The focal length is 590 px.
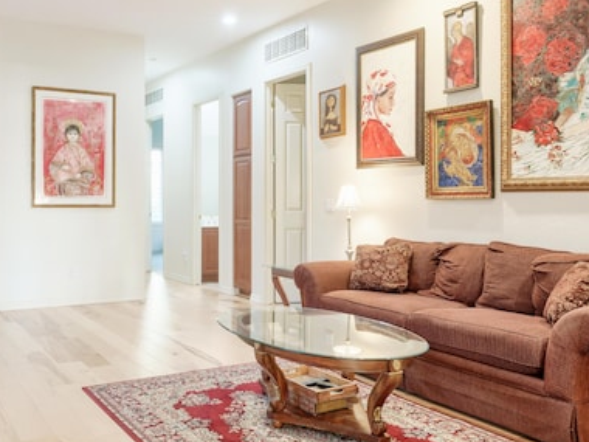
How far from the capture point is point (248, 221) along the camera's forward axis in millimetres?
6900

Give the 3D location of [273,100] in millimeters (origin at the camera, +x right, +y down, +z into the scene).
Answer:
(-240, -1328, 6478)

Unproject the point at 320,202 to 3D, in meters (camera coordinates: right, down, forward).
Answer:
(0.24, -0.18, 5.75)

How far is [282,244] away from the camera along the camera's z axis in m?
6.47

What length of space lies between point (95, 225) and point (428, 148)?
365cm

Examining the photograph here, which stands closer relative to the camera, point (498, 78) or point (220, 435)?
point (220, 435)

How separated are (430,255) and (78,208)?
12.4ft

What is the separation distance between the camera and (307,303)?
4428 millimetres

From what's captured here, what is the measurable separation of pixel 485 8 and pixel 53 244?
4.60 metres

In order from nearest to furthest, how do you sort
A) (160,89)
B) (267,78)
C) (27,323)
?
(27,323) → (267,78) → (160,89)

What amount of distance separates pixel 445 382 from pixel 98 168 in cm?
443

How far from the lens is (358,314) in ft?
12.9

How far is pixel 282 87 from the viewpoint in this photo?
6.52m

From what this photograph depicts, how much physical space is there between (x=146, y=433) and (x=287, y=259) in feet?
12.8

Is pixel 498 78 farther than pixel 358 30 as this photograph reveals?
No

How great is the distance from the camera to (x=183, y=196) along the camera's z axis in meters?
8.07

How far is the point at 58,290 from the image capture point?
6075 millimetres

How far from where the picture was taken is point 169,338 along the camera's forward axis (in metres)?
4.74

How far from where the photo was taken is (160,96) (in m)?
8.71

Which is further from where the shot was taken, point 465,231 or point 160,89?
point 160,89

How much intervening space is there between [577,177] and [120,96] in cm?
466

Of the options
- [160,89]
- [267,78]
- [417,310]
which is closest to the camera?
[417,310]

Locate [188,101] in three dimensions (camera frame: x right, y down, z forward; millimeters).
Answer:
(-1460, -1634, 7946)
